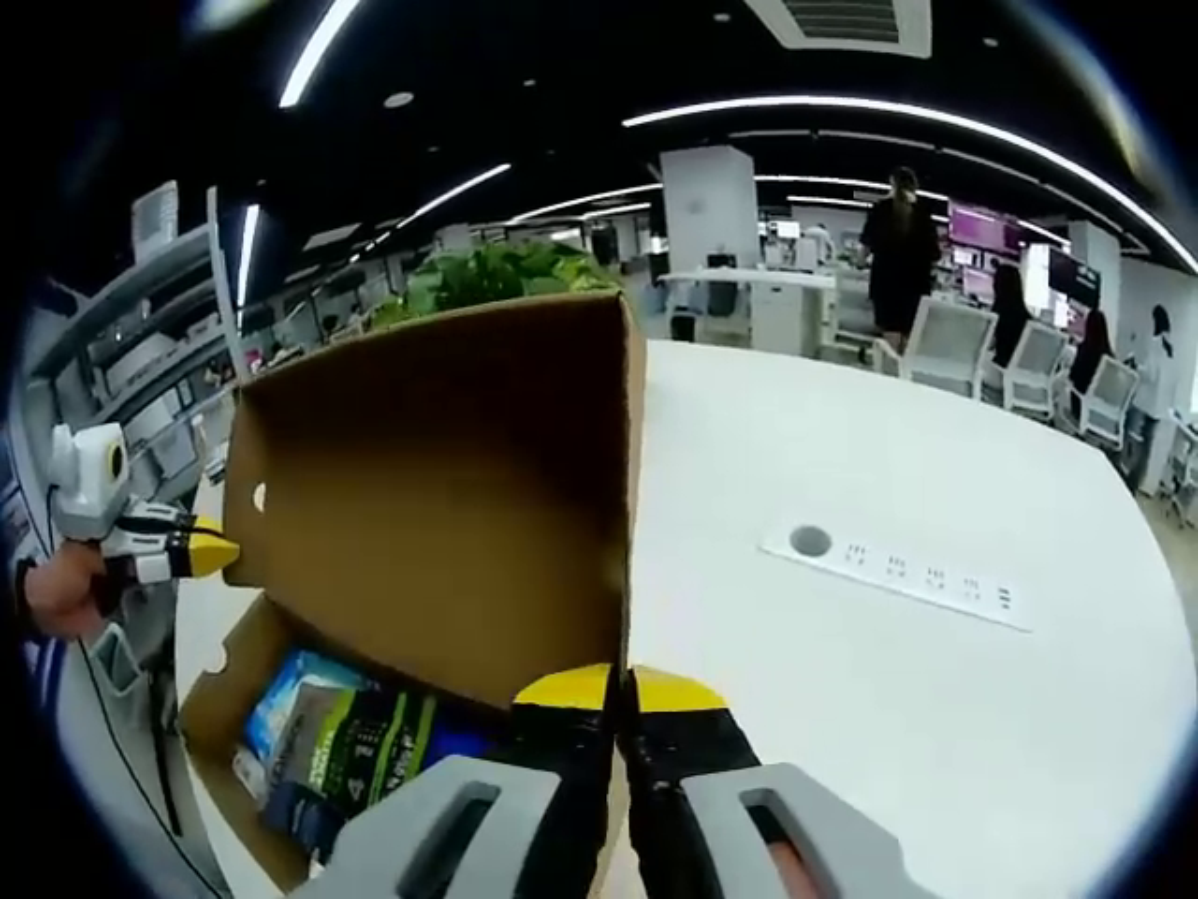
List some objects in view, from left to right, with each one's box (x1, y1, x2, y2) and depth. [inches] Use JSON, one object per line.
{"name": "black and green package", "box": [307, 691, 436, 817], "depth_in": 5.6}
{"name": "green leafy plant", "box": [406, 242, 620, 315], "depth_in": 16.3}
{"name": "white desk", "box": [663, 268, 837, 358], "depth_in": 98.6}

